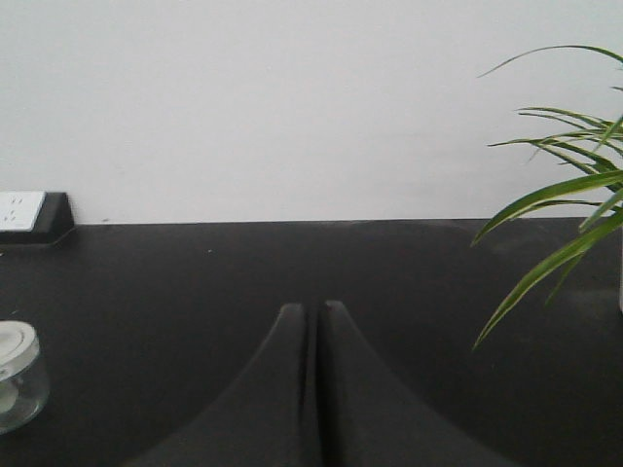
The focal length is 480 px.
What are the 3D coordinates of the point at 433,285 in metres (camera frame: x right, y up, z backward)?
(0.177, -0.095, -0.693)

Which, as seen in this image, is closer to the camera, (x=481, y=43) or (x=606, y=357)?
(x=606, y=357)

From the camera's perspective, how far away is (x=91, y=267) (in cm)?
75.0

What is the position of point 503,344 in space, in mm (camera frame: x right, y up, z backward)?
(226, -147, -566)

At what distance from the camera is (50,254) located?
0.80 metres

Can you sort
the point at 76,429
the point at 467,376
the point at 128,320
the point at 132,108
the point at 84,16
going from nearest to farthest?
1. the point at 76,429
2. the point at 467,376
3. the point at 128,320
4. the point at 84,16
5. the point at 132,108

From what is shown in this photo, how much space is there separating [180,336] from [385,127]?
0.52m

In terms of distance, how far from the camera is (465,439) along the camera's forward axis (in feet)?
0.24

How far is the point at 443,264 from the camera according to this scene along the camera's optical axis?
752mm

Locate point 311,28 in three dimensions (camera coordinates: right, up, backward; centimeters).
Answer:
(0.2, 31.8, -79.4)

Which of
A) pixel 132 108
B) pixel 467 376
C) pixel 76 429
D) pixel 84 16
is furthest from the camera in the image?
pixel 132 108

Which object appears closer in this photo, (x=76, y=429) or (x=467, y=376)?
(x=76, y=429)

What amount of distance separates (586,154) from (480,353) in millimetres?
271

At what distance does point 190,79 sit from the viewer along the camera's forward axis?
819mm

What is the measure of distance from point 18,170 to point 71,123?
142 mm

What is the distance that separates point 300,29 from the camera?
0.79 metres

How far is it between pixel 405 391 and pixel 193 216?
868mm

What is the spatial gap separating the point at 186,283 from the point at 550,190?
0.49 meters

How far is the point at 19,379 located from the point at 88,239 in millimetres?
452

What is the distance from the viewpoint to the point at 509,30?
2.660 ft

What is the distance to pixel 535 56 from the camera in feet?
2.73

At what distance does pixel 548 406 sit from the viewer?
0.47 m

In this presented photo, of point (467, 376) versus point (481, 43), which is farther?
point (481, 43)
